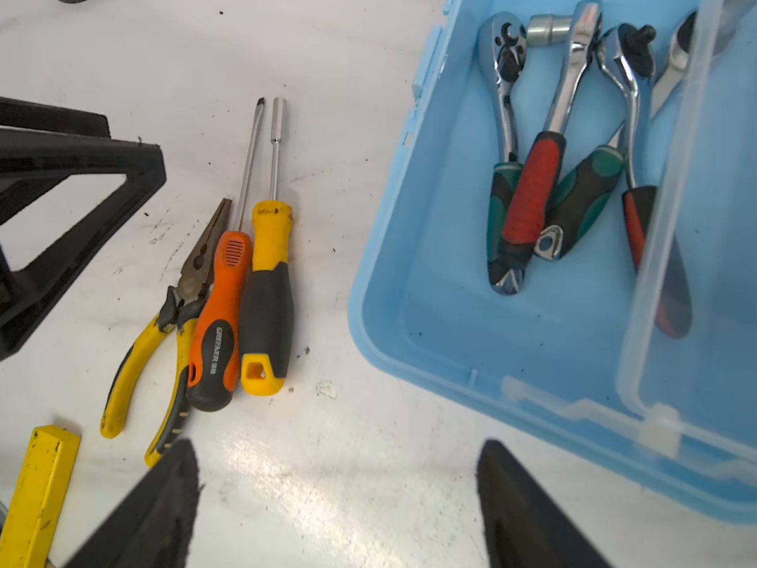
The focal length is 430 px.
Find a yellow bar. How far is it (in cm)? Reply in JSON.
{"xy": [21, 553], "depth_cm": 27.0}
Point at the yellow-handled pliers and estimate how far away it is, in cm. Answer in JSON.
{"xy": [186, 294], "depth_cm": 28.2}
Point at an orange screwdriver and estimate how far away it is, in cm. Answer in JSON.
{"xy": [216, 336], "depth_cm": 24.8}
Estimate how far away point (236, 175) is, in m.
0.309
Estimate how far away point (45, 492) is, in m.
0.276
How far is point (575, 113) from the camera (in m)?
0.242
